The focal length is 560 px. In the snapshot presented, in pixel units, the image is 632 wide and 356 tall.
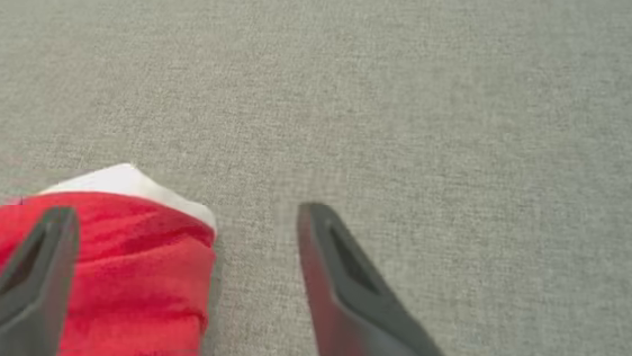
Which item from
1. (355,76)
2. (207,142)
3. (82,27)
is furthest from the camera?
(82,27)

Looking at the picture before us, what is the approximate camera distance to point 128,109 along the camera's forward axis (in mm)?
248

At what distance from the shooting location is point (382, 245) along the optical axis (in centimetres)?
20.5

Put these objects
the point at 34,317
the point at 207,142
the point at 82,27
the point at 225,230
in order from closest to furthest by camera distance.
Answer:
the point at 34,317
the point at 225,230
the point at 207,142
the point at 82,27

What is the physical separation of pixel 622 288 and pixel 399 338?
14.5cm

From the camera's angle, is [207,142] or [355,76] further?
[355,76]

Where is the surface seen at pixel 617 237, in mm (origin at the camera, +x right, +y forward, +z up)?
(96, 210, -19)

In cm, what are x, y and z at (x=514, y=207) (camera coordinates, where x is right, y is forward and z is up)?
(6.7, 21.6, -1.0)

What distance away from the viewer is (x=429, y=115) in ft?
0.805

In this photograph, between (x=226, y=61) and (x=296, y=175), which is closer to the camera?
(x=296, y=175)

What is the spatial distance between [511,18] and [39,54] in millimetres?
242

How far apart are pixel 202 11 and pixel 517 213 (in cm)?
19.1

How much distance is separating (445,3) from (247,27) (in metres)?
0.100

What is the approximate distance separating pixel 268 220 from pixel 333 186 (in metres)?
0.029

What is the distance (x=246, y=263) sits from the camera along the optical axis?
19.9 cm

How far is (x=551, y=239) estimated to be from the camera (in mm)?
209

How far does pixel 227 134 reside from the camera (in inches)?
9.38

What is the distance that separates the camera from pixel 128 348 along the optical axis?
141 mm

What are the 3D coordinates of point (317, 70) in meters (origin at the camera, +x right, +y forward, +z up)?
(0.000, 0.266, 0.050)

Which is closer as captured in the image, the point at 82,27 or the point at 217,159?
the point at 217,159

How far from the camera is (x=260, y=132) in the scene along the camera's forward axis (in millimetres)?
239

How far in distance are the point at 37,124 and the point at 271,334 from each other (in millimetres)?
153

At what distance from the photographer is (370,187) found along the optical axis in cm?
22.1
